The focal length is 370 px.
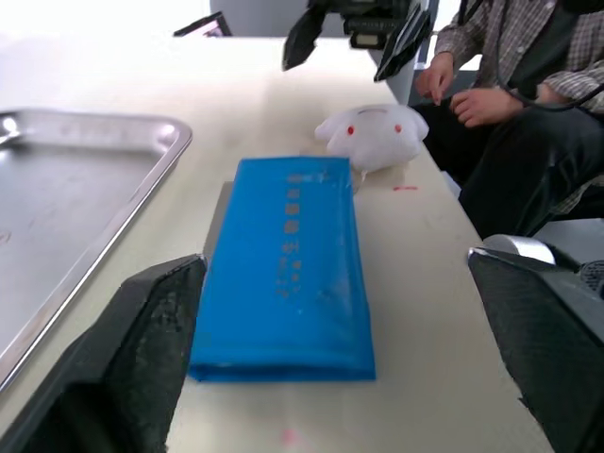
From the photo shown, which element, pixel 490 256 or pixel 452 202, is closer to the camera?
pixel 490 256

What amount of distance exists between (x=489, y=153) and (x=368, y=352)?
0.825 metres

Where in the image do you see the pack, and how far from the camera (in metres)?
[282, 264], 0.199 metres

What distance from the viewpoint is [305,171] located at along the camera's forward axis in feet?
0.870

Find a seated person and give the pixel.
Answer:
(508,99)

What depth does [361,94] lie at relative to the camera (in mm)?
448

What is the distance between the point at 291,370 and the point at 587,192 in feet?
3.593

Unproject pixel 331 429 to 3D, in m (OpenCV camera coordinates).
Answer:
(0.013, 0.087, 0.157)

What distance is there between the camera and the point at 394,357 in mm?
183

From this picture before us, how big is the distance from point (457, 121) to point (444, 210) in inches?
28.68

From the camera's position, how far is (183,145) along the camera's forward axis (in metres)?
0.324

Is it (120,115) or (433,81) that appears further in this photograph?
(433,81)

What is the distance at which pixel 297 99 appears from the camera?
0.435 m

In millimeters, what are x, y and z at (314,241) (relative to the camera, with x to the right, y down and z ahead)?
(7, 9, 212)

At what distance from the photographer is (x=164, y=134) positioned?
0.337 meters

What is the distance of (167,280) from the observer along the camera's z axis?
0.076 m

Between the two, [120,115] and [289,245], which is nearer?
[289,245]

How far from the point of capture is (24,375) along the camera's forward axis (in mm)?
172
